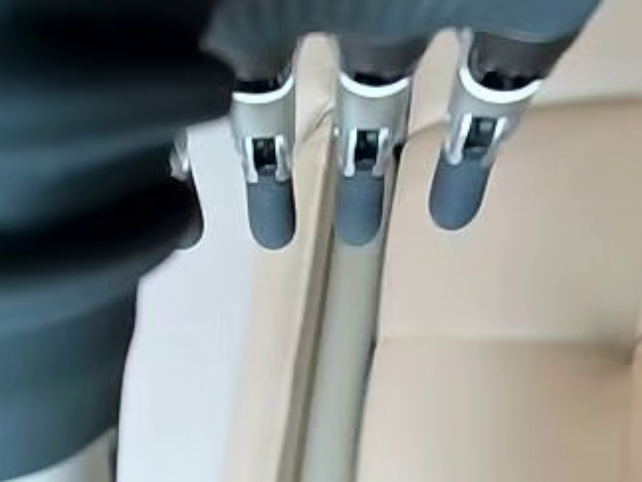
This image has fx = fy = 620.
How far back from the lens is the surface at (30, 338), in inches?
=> 2.4
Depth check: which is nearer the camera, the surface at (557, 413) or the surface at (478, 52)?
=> surface at (478, 52)
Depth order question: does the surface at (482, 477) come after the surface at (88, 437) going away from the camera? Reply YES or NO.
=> YES
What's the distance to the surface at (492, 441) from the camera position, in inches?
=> 20.3
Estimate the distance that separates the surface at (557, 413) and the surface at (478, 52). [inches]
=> 17.3
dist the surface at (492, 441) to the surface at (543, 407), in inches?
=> 1.9
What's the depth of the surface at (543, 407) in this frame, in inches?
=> 20.0
